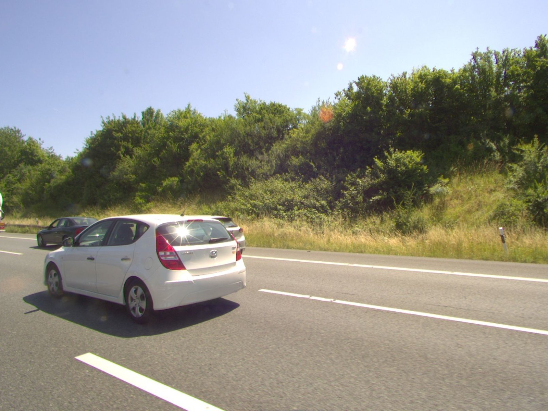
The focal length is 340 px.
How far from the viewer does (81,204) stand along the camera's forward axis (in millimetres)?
38359

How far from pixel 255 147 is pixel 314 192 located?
990cm

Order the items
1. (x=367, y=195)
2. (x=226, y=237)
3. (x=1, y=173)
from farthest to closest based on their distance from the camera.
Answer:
(x=1, y=173)
(x=367, y=195)
(x=226, y=237)

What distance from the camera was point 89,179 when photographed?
39422 mm

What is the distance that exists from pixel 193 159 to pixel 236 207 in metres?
11.1

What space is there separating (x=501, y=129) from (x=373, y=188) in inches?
372

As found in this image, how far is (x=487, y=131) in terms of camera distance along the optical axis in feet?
65.7

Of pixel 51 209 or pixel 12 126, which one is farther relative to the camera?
pixel 12 126

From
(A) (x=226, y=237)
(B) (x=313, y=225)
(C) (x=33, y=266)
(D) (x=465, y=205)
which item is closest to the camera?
(A) (x=226, y=237)

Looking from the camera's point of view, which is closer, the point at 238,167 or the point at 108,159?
the point at 238,167

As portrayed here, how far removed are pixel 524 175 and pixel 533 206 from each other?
91.5 inches

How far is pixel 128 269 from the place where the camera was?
191 inches

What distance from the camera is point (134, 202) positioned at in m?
34.3

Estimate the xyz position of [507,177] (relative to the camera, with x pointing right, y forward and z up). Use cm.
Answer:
(1213, 1679, 139)

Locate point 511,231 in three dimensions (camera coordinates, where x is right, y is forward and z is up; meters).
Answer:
(9.40, 12.74, -0.97)

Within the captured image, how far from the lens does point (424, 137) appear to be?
912 inches

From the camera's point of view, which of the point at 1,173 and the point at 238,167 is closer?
the point at 238,167

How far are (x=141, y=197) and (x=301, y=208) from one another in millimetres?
19199

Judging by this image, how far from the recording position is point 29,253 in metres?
13.5

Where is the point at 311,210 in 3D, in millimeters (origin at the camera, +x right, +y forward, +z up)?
(2240, 19637, -295)

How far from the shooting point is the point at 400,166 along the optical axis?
61.5 feet

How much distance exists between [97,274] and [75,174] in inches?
1714

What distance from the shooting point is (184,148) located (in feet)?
115
